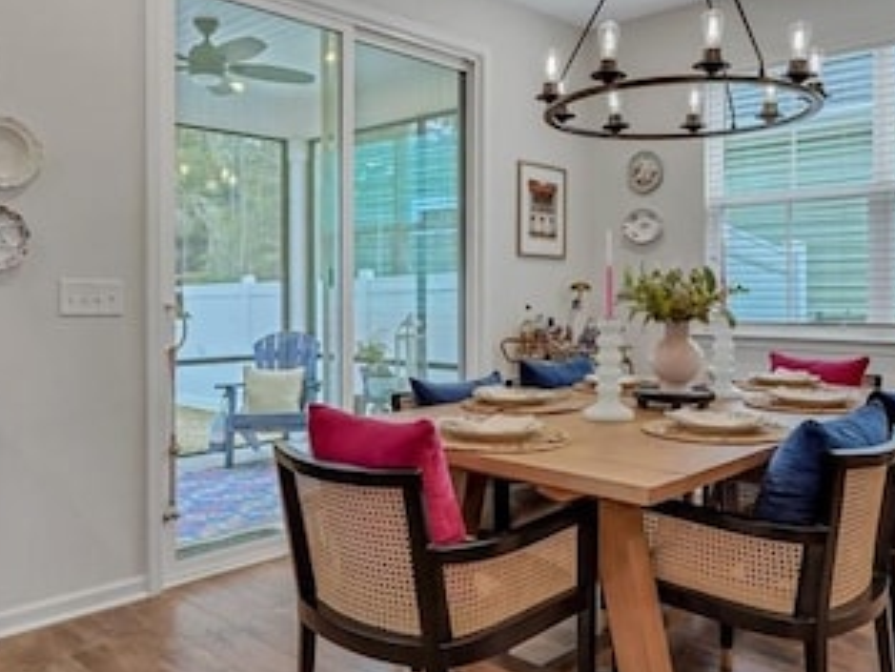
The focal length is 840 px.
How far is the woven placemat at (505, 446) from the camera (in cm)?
210.2
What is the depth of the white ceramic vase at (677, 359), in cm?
282.4
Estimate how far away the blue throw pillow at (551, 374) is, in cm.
334.6
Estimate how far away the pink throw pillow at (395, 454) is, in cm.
176.6
